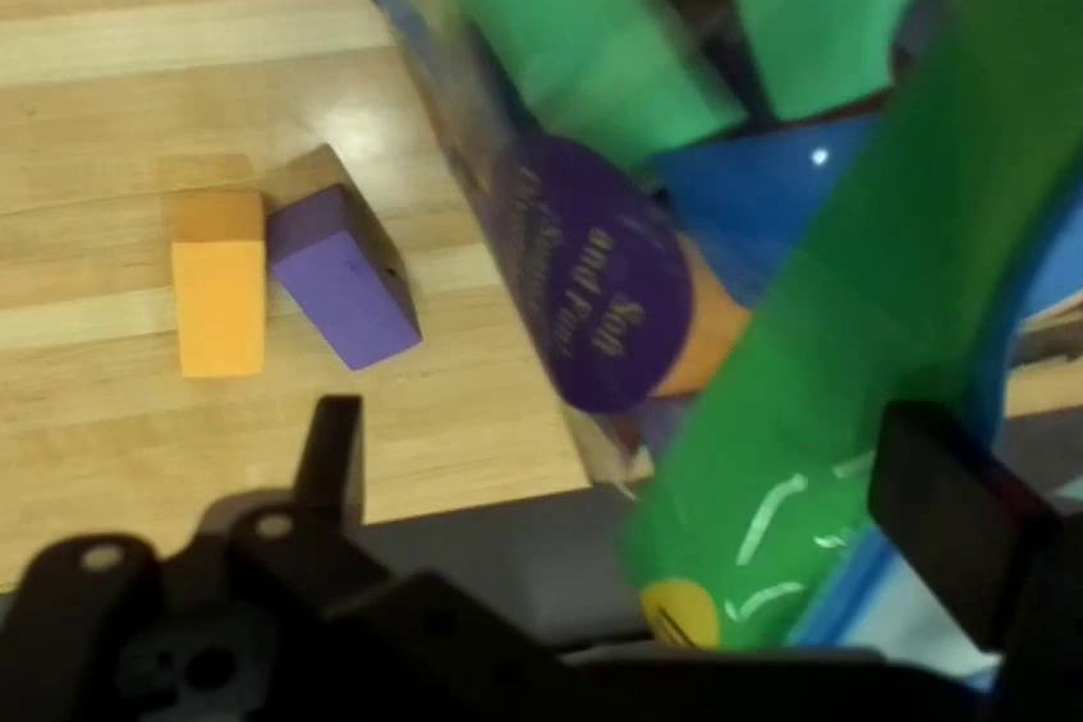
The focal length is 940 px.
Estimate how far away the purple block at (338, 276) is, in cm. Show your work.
True span ≈ 8.1 cm
Edges: (301, 199), (379, 360)
Span in the image = √((379 − 301)² + (360 − 199)²) = 179 px
Distance = focal length × true span ÷ span in the image = 940 × 8.1 ÷ 179 = 42.5 cm
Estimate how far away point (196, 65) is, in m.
0.38
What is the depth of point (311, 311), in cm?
41.2
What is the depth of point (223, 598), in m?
0.11
